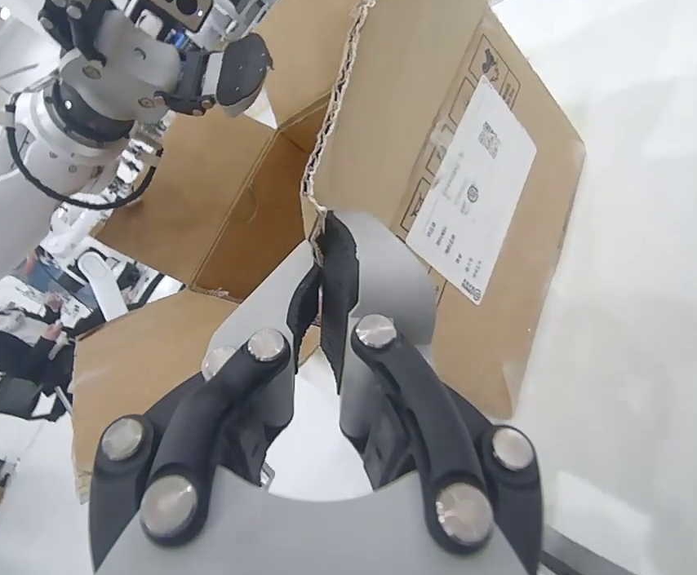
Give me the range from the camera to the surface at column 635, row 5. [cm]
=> Depth: 35.2 cm.
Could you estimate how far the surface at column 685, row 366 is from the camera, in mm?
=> Maybe 223 mm.
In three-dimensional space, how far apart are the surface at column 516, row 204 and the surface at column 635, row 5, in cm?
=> It's about 30.0 cm.
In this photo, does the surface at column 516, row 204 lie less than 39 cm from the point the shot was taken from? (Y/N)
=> Y
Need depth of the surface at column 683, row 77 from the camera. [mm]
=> Close to 289 mm.
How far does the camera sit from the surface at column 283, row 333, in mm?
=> Around 90 mm.
